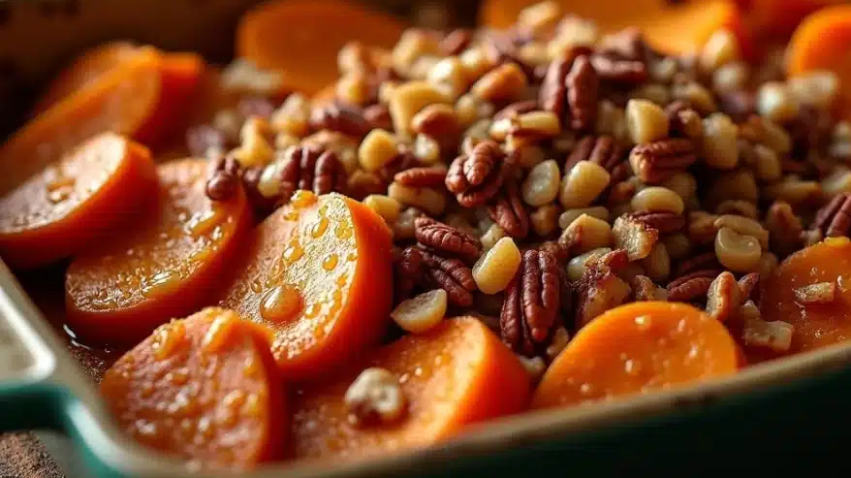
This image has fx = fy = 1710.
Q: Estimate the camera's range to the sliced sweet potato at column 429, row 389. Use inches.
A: 14.7 in.
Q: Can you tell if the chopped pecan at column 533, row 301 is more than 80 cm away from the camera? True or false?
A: False.
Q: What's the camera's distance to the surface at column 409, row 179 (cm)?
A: 42.1 cm.
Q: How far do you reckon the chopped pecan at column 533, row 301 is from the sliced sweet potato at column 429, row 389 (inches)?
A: 1.4 in.
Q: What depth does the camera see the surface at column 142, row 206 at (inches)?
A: 17.3 in.
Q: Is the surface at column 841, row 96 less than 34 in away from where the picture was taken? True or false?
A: True.
